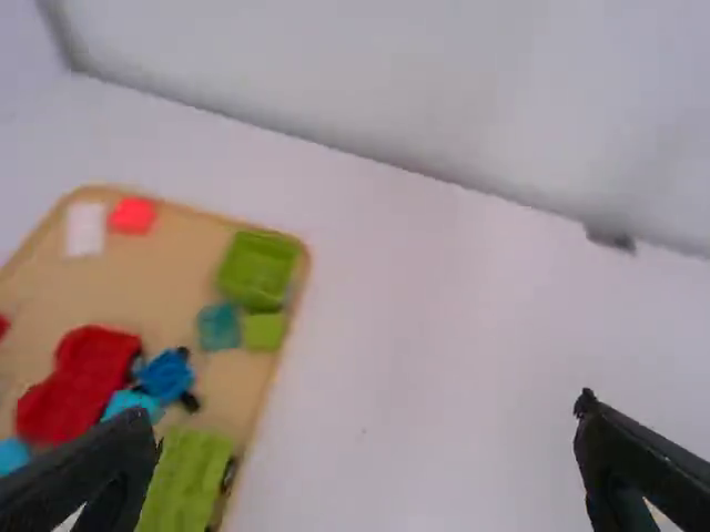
From where the picture was taken, point <609, 136> is about 49.8cm away.
Looking at point <568, 310> and point <100, 328>, what sits nearer the lens is point <100, 328>.
As far as I can tell, point <434, 41> is 46.1cm from the camera.
Along the camera's viewing axis, point <266, 400> is 37.7cm out.
The range from the camera to point <423, 440> is 38.0cm.
